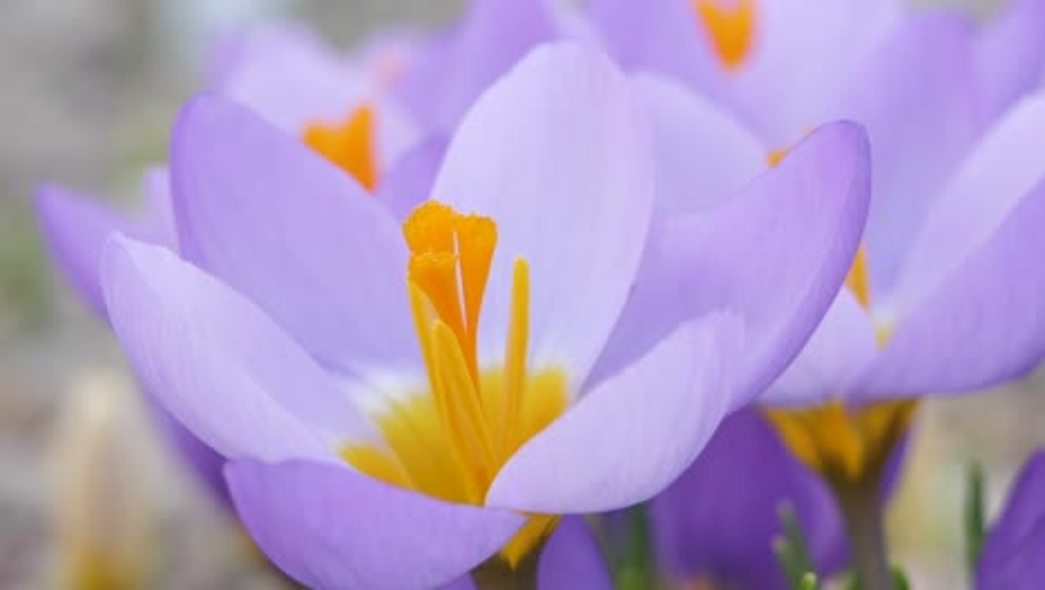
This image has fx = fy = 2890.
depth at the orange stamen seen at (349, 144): 24.4 centimetres
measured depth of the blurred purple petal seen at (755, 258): 20.7 centimetres
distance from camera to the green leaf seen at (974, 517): 24.5 centimetres
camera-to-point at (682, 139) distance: 23.5 centimetres
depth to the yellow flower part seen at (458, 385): 20.7 centimetres
